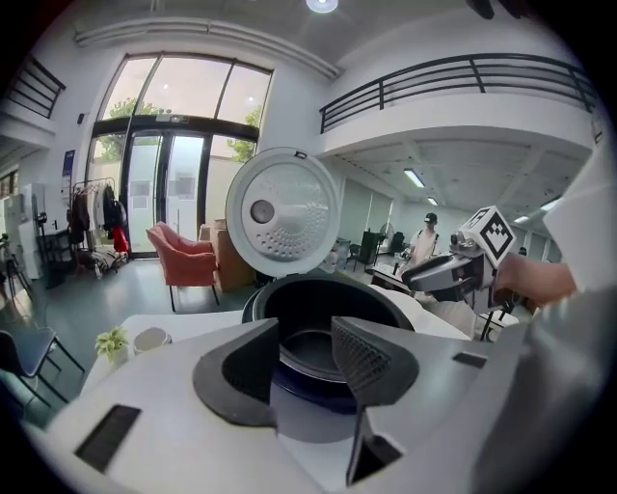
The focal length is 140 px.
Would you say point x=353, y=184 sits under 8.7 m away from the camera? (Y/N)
Y.
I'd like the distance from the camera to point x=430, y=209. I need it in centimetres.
Its depth is about 421.2 cm.
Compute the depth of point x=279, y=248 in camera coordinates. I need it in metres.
About 0.297 m.
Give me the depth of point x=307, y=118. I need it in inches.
Its depth is about 103.9 in.
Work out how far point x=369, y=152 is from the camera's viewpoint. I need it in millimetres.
2687 mm.
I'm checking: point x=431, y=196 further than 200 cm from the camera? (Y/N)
Y.
